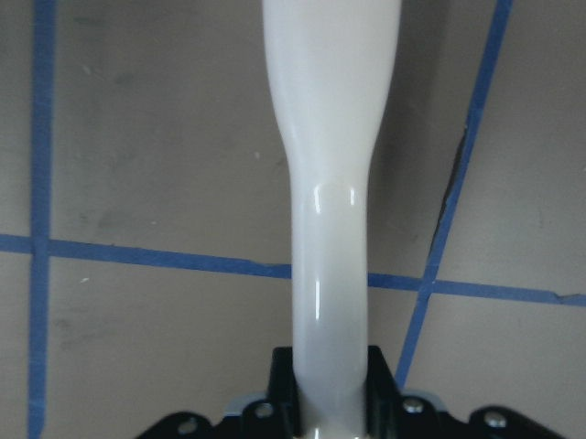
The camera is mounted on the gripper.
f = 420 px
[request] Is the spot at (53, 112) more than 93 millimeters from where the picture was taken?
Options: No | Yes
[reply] Yes
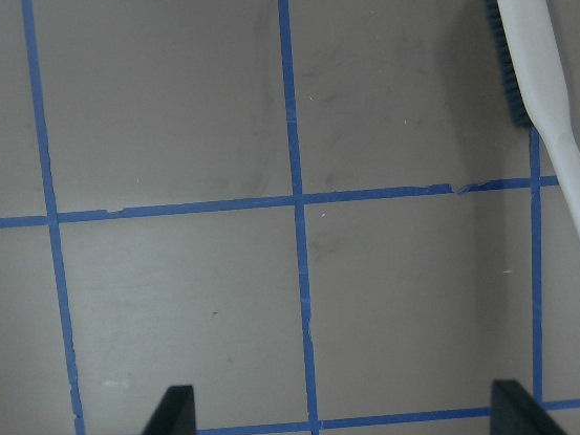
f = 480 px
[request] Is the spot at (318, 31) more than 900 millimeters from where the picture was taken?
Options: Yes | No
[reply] No
